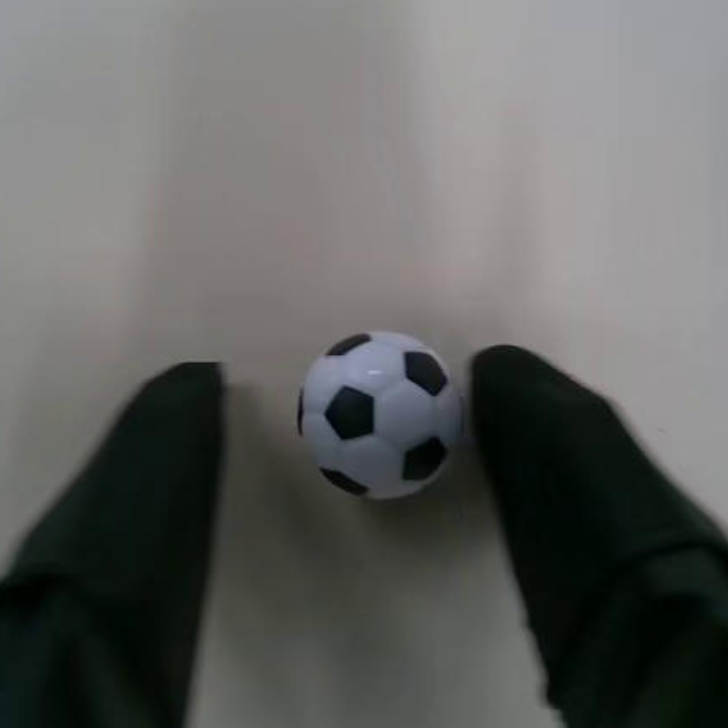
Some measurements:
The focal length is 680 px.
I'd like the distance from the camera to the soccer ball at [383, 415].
Looks like 8.5 cm.
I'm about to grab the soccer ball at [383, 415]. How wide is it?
Best guess: 2.1 cm.
